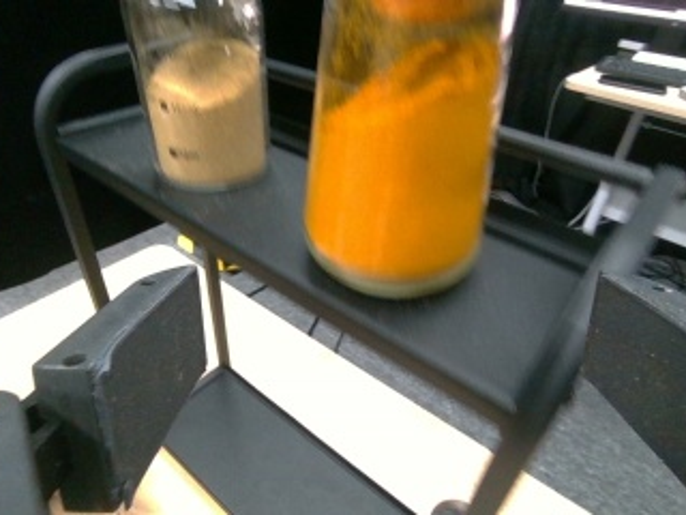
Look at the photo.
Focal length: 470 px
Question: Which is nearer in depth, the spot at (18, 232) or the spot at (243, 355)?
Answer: The nearer one is the spot at (243, 355).

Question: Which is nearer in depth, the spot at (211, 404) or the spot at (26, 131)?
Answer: The nearer one is the spot at (211, 404).

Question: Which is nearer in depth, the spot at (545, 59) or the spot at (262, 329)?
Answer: The nearer one is the spot at (262, 329).

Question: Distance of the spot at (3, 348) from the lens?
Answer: The camera is 19.2 inches from the spot at (3, 348).

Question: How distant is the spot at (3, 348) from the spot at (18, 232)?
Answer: About 42.0 inches, straight-line.

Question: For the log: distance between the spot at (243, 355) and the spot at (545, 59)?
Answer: Close to 75.4 inches.

